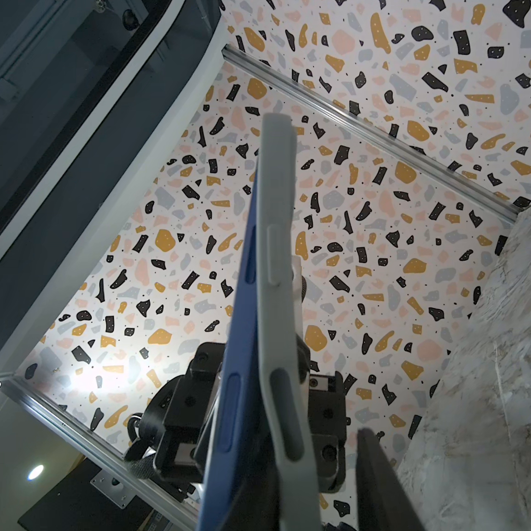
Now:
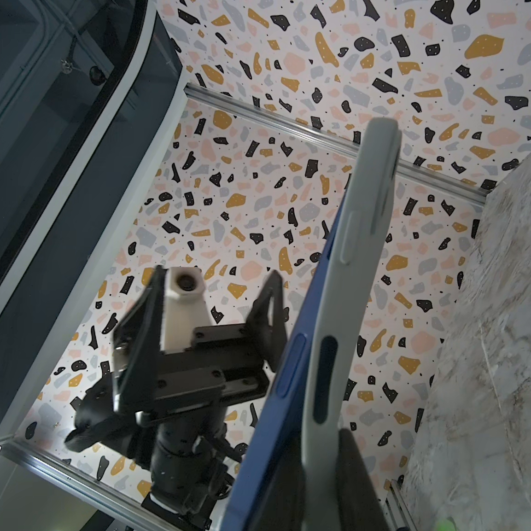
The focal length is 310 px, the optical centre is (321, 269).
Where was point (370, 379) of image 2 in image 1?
[371, 378]
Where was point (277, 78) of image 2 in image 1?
[321, 54]
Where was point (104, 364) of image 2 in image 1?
[109, 318]
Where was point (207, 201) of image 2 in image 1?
[231, 171]
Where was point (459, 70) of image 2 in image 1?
[519, 78]
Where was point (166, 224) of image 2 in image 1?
[186, 188]
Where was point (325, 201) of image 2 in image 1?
[351, 191]
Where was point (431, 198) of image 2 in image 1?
[460, 206]
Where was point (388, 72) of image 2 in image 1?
[442, 69]
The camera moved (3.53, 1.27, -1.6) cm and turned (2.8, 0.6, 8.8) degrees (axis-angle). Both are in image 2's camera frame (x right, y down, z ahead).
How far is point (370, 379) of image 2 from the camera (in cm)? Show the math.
In image 1: (371, 378)
Lens distortion: small, but non-square pixels can throw off triangulation
Estimated depth ≈ 79.9 cm
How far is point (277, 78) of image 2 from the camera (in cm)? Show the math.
In image 1: (321, 54)
Lens distortion: small, but non-square pixels can throw off triangulation
Estimated depth ≈ 79.7 cm
